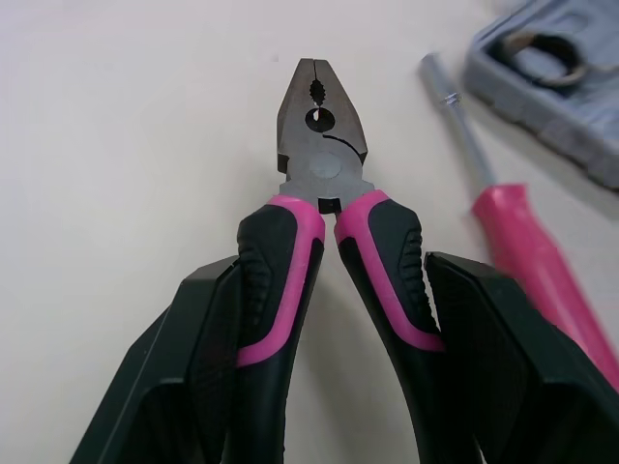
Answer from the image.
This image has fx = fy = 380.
**Which of these two is further from the camera: point (591, 34), the pliers located at (325, 164)?**
point (591, 34)

**Estimate how far the pliers located at (325, 164) lies from point (591, 34) in the physical scene. I need it in centimeters. A rough figure will do. Just the number.**
16

**Less than 11 centimeters between the lens and point (235, 297)?**
yes

**What's the depth of point (286, 378) in this frame, in centimeters? A rough figure will do. Just the number.**
8

**Could you work out the distance between point (483, 308) and point (215, 320), in centimeters? A rough figure will do. Just the number.**
5

**Give me the depth of point (215, 320). I need it in centimeters. A rough figure will do. Just the number.**
6

**dist point (130, 366) to point (235, 297), in centimeters? A rough figure will do. Just the number.**
2

